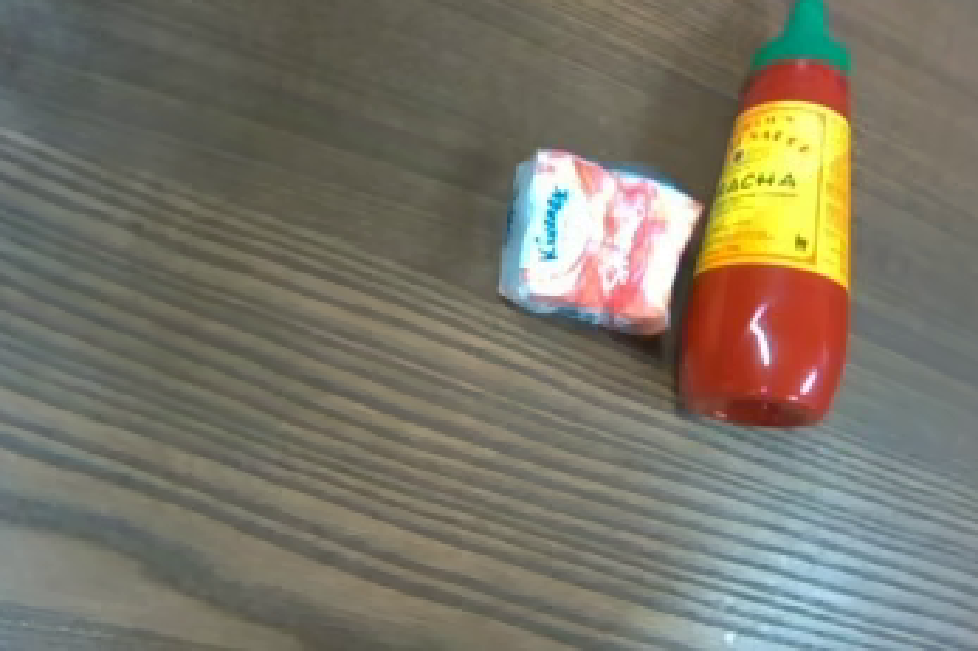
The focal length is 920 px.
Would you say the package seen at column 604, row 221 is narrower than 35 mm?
no
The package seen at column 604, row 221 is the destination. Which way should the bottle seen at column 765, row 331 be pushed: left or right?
left
